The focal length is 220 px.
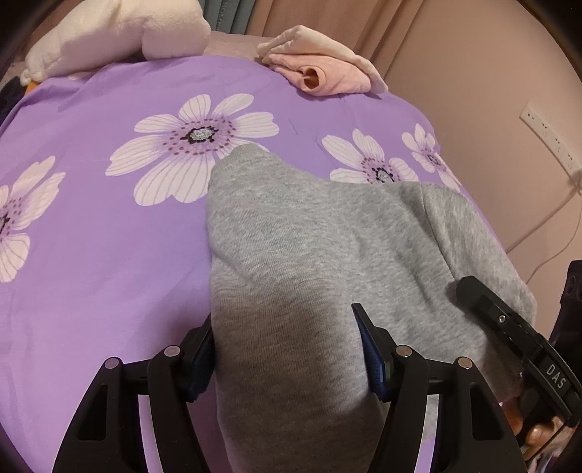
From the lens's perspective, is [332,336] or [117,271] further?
[117,271]

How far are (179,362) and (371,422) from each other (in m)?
0.080

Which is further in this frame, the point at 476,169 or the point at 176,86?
the point at 476,169

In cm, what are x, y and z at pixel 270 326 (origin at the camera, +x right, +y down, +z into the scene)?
(-0.8, 3.1, 8.9)

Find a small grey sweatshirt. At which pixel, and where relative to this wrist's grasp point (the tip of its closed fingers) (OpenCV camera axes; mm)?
[327, 247], offset (20, -36, -14)

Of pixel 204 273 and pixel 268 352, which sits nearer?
pixel 268 352

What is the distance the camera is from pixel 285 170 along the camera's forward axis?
0.157m

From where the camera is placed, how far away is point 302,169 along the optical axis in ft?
0.906

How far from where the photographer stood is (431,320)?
128mm

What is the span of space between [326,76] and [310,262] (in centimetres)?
40.8

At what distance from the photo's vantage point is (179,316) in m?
0.141

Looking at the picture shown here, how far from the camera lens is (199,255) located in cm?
17.2

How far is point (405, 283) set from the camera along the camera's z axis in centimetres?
14.8

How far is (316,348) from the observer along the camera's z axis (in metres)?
0.082

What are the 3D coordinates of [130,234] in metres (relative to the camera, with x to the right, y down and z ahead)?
(-0.141, -0.014, 0.162)

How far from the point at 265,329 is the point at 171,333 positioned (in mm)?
88

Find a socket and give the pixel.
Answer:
(545, 138)

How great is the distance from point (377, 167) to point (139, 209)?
0.352m

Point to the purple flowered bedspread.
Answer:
(91, 236)

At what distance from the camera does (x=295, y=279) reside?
99mm
